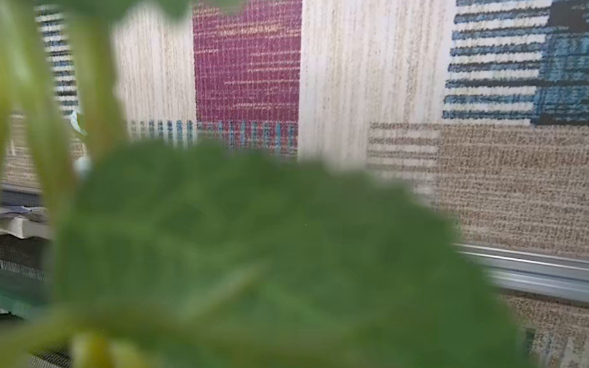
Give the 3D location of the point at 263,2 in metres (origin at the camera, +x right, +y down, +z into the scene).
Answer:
(-0.040, -0.187, 0.505)

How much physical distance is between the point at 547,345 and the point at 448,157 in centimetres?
20.3

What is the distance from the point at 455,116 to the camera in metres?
0.491

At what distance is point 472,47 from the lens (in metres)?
0.474

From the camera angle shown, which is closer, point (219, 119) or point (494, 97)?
point (494, 97)

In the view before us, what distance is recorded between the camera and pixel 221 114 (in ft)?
1.793

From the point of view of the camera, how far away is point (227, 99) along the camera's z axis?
1.770 feet

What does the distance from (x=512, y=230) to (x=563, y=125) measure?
3.90 inches

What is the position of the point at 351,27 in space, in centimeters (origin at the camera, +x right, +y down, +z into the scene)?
(5.1, -14.9, 49.3)

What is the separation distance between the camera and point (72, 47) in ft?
0.205

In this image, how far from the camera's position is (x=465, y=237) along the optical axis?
1.691ft

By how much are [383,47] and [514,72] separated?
0.114 meters

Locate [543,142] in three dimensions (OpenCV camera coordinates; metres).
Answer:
(0.216, -0.033, 0.483)

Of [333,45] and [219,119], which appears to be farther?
[219,119]

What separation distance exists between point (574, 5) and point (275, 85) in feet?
0.853

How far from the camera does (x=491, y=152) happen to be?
49.2 centimetres

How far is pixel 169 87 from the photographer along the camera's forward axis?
55.5 centimetres

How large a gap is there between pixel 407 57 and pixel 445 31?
36mm

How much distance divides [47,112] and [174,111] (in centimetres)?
51.8

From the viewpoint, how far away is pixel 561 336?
514mm

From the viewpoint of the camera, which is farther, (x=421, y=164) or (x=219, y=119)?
(x=219, y=119)
